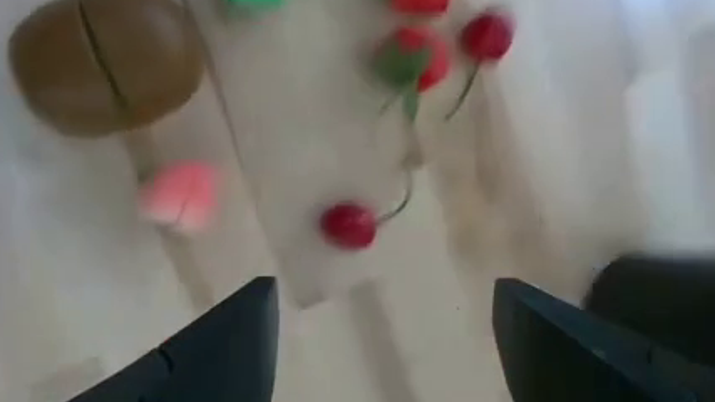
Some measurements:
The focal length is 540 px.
The picture puts point <108, 188> at a depth of two hundred thirty-one millimetres.
The camera is separated from point <568, 344> by seventy-nine millimetres.
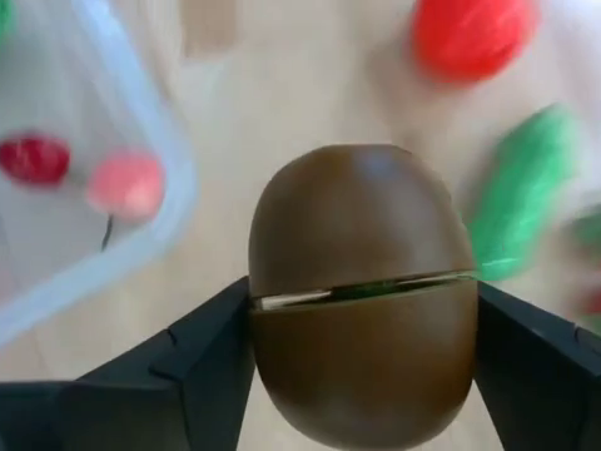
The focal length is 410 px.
The picture puts point <380, 189> at a depth of eighty millimetres.
The camera is separated from point <178, 60> by two hundred two millimetres.
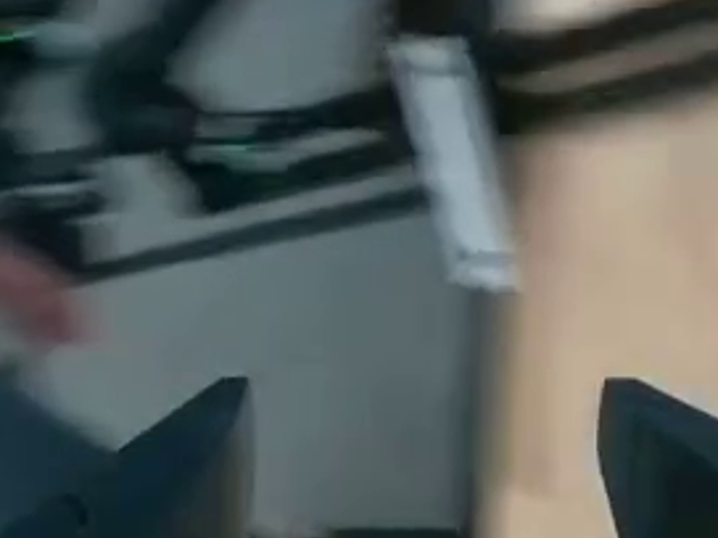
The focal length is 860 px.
The picture puts point <267, 365> at a depth of five hundred seventy-seven millimetres.
The camera is separated from point <135, 178> by seven hundred eighteen millimetres.
